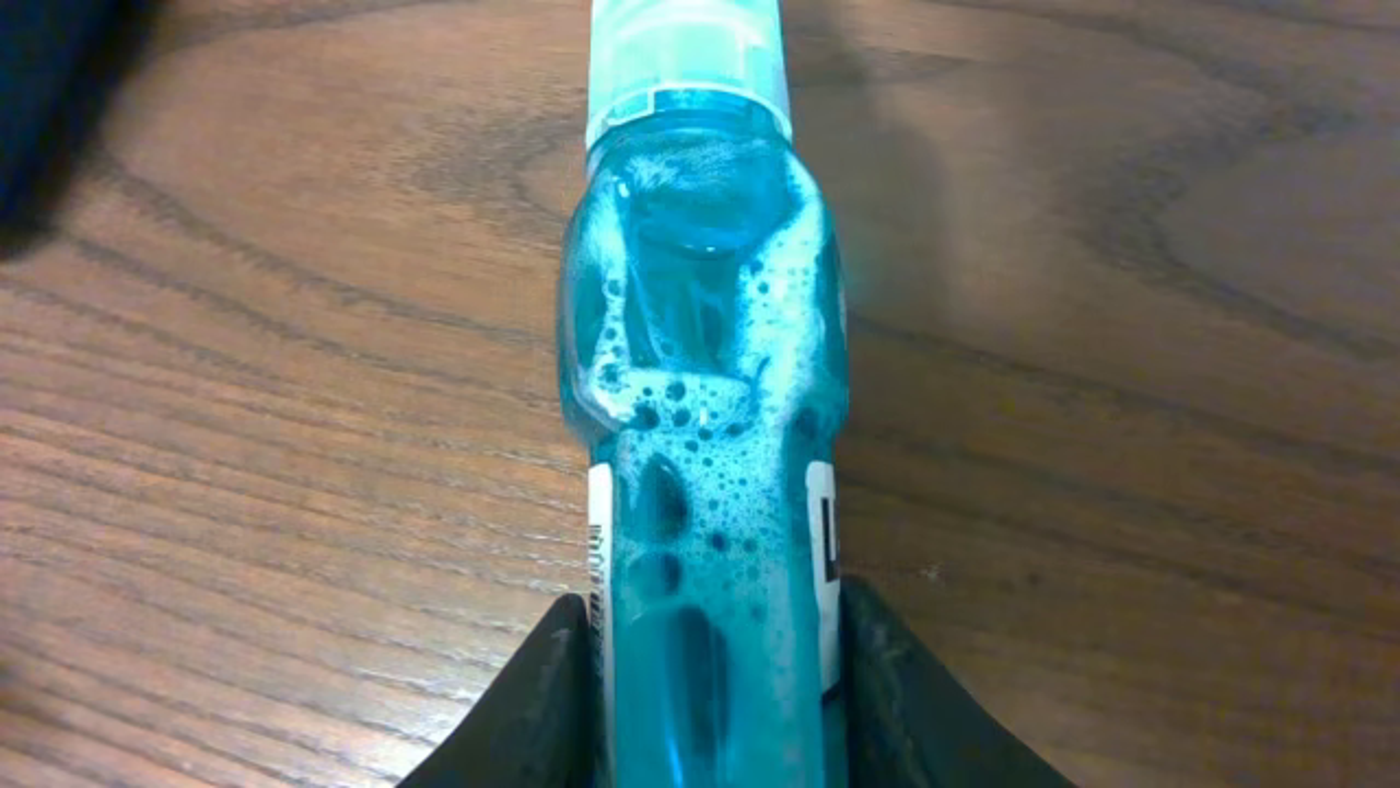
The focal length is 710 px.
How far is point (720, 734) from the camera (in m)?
0.072
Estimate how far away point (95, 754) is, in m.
0.144
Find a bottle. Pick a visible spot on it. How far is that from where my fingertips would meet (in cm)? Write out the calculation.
Where the fingertips would meet: pixel (692, 651), depth ≈ 9.5 cm
Bottle: pixel (703, 307), depth ≈ 8.3 cm
Ahead = object depth - fingertip depth = 8.3 - 9.5 = -1.2 cm
Right of the fingertips ≈ 0.1 cm
Down from the fingertips ≈ -4.5 cm
Total distance = √(ahead² + right² + down²) = √((-1.2)² + 0.1² + (-4.5)²) = 4.7 cm
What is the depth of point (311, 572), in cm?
14.5
